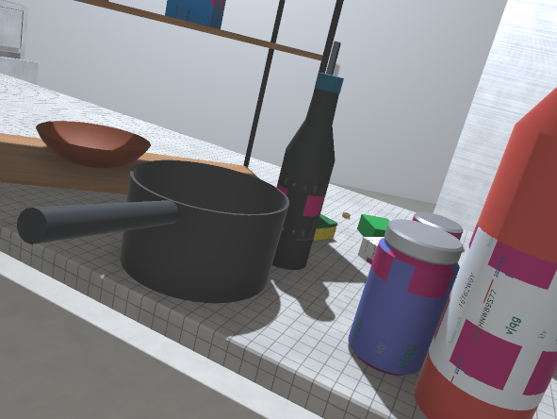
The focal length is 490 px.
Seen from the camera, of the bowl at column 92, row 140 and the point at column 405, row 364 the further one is the bowl at column 92, row 140.
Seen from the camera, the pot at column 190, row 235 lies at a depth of 45.3 cm.
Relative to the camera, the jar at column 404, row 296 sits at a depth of 41.1 cm.
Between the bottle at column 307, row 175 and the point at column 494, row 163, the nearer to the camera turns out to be the bottle at column 307, row 175.
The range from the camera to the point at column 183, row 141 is 113.8 cm.
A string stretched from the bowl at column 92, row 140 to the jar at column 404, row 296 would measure 64.5 cm.
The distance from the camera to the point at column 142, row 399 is 119.3 cm.
